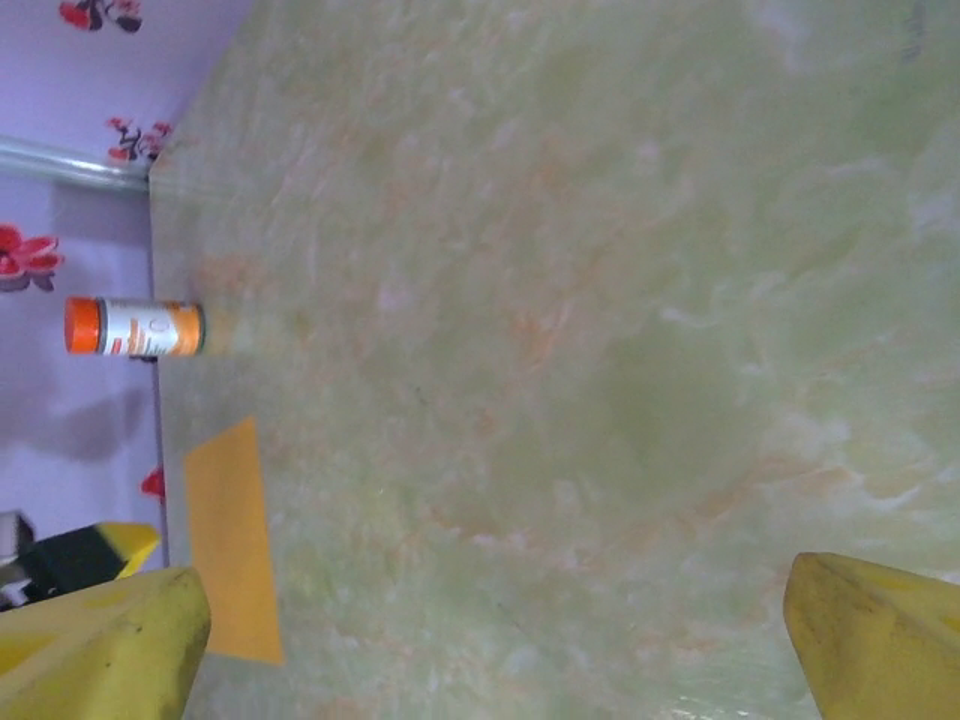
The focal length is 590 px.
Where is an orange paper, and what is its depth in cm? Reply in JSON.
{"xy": [225, 483], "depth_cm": 53.1}
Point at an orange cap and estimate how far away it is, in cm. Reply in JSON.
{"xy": [81, 314], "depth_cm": 50.5}
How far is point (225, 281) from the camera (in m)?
0.53
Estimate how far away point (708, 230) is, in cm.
20.3
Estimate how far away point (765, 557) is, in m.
0.19
